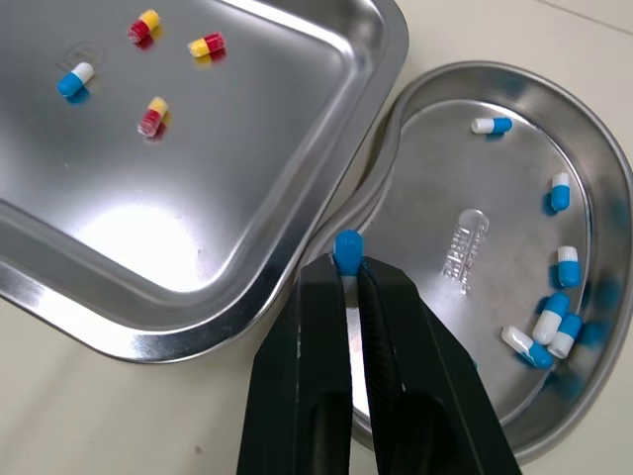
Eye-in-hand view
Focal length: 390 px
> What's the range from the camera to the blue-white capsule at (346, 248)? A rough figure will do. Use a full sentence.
The blue-white capsule at (346, 248) sits 99 millimetres from the camera.
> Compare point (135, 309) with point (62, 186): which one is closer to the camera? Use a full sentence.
Of the two, point (135, 309) and point (62, 186), the one nearest the camera is point (135, 309).
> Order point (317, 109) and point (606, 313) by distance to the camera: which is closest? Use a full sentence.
Between point (606, 313) and point (317, 109), the nearer to the camera turns out to be point (606, 313).
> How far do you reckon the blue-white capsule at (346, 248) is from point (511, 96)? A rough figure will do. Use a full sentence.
The direct distance between the blue-white capsule at (346, 248) and point (511, 96) works out to 144 millimetres.
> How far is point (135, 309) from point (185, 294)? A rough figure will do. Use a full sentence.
The distance from point (135, 309) to point (185, 294) is 20 millimetres.
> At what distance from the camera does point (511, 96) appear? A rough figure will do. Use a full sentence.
Looking through the camera, point (511, 96) is about 186 millimetres away.
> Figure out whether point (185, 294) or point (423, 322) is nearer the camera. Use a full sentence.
Comparing point (423, 322) and point (185, 294), the smaller distance from the camera belongs to point (423, 322).
